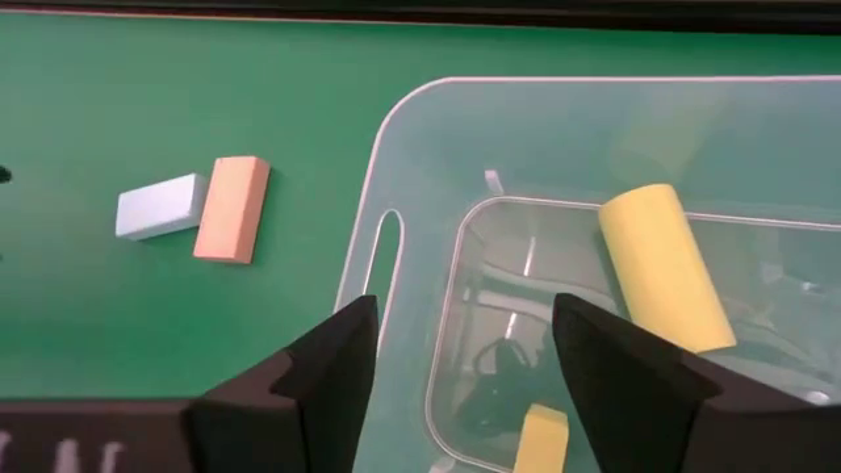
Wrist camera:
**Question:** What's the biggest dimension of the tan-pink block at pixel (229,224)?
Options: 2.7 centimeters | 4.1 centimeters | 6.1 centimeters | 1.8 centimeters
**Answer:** 6.1 centimeters

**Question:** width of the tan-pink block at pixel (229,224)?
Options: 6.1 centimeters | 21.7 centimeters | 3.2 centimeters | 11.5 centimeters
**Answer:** 3.2 centimeters

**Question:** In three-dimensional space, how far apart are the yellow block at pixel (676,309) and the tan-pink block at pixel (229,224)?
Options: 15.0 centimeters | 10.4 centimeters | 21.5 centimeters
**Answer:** 21.5 centimeters

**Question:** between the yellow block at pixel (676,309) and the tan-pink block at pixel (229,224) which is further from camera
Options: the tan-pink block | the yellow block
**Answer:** the tan-pink block

